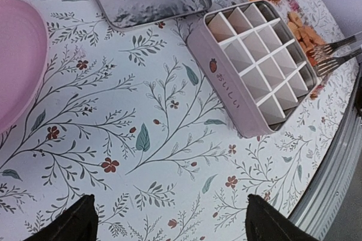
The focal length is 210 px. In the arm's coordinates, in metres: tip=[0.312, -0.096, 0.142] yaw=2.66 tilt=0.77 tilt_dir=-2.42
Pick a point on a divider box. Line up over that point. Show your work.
Divider box: at (229, 92)
Going straight down, the gripper lands at: (131, 179)
Gap right in the picture ≈ 0.119 m
Gap up in the picture ≈ 0.109 m
Picture right, in the arm's axes = (cos(yaw), sin(yaw)) = (cos(2.66), sin(2.66)) = (-0.886, 0.463)
Picture up, in the arm's axes = (-sin(yaw), cos(yaw)) = (-0.463, -0.886)
Move = gap right × picture right + gap up × picture up = 0.119 × (-0.886, 0.463) + 0.109 × (-0.463, -0.886) = (-0.156, -0.041) m
New position = tip + move = (0.312, -0.096) + (-0.156, -0.041) = (0.156, -0.137) m
Distance to move = √((-0.156)² + (-0.041)²) = 0.161 m
Lined up to begin with (within 0.02 m)? 0.161 ≥ 0.02, so no
